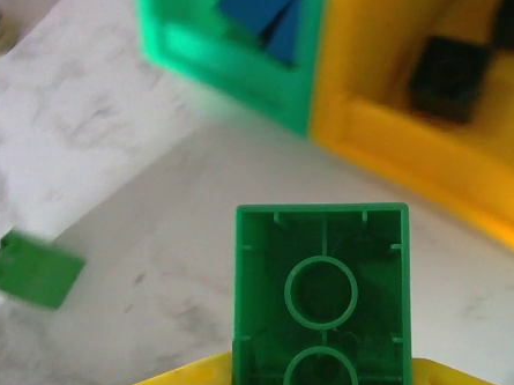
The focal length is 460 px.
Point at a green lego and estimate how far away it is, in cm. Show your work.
Location: (28, 268)
Edges: (18, 297), (44, 241)
Span in pixels = √((44 − 18)² + (297 − 241)²) = 62 px
Real span ≈ 3.2 cm
Distance from the camera = focal length × real span ÷ span in pixels = 460 × 3.2 ÷ 62 = 23.7 cm
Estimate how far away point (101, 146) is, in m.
0.29
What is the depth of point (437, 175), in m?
0.18
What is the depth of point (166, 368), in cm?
22.7
